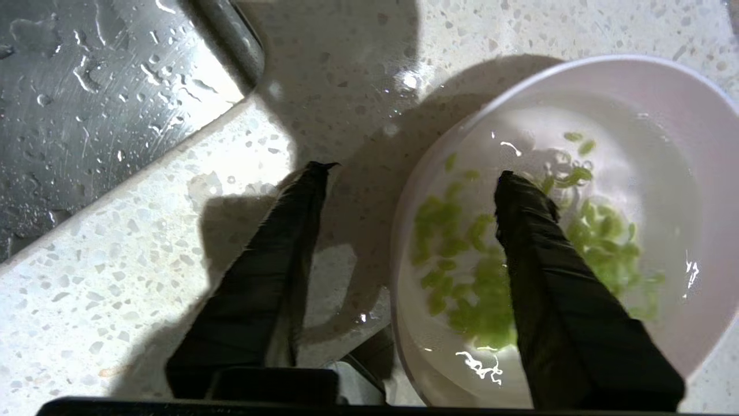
Prompt: Report the depth value at the point at (320, 36). [metres] Return JSON.
Response: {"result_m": 0.127}

Prompt: What depth would a depth sensor at the camera report for the point at (339, 188), in metres? Return JSON.
Response: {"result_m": 0.142}

Prompt: In the actual world, the point at (128, 292) is how far from the point at (433, 357), in metres? Return JSON.
Response: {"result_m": 0.112}

Prompt: How far is the point at (128, 292) from me, looking through this camera, in metres? Return JSON.
Response: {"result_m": 0.131}

Prompt: What's the depth of the point at (243, 194) in this frame, in metres? Return JSON.
Response: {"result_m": 0.134}

Prompt: Depth reading at the point at (433, 357), in metres? Return JSON.
Response: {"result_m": 0.141}

